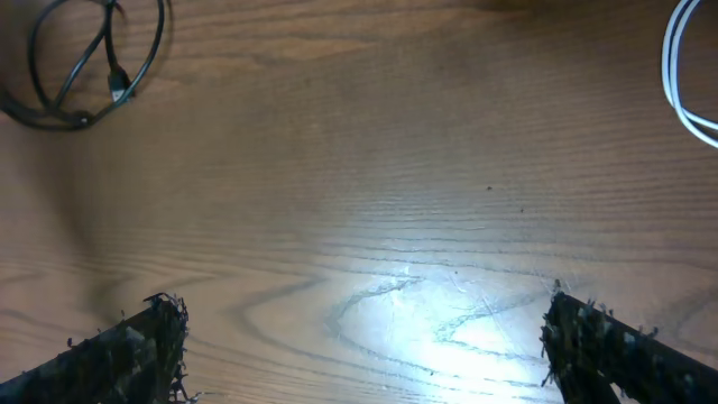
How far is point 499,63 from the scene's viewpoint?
0.244 metres

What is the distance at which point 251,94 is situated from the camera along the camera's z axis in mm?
308

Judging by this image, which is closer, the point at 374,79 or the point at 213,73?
the point at 374,79

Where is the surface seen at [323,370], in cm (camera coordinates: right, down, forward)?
(-2.8, 15.1, 32.1)

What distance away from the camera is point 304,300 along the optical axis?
318 mm

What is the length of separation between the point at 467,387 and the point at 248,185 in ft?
0.799

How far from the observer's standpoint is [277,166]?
30.9 centimetres

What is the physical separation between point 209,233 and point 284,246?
0.081 meters

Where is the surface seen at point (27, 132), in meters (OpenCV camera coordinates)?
(-0.371, -0.076, 0.408)

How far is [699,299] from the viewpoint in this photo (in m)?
0.224

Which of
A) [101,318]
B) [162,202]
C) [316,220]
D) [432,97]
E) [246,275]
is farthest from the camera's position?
[101,318]

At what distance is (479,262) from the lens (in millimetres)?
265

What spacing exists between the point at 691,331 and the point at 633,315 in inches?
1.23

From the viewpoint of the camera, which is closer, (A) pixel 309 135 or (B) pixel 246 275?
(A) pixel 309 135

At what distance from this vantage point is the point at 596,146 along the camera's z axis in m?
0.232

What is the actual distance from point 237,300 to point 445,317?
191 mm

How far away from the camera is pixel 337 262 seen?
0.994 feet
